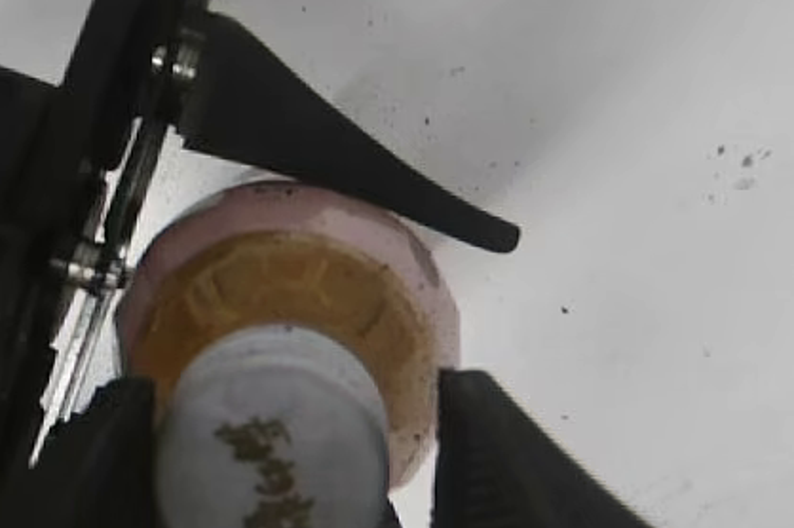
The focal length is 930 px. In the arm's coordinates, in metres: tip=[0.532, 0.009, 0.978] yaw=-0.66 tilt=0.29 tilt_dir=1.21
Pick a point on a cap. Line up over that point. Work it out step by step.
Cap: pixel (268, 479)
Where the gripper would land: (298, 447)
Gap right in the picture ~ -0.003 m
Gap up in the picture ~ -0.001 m
Picture right, in the arm's axes = (cos(yaw), sin(yaw)) = (cos(-0.66), sin(-0.66)) = (0.790, -0.613)
Picture up, in the arm's axes = (-sin(yaw), cos(yaw)) = (0.613, 0.790)
Move = gap right * picture right + gap up * picture up = -0.003 * (0.790, -0.613) + (-0.001) * (0.613, 0.790) = (-0.003, 0.001) m
Goal = tip + move = (0.532, 0.009) + (-0.003, 0.001) = (0.529, 0.010) m
Distance to move = sqrt((-0.003)**2 + 0.001**2) = 0.003 m
Already lined up (within 0.02 m)? 0.003 < 0.02, so yes
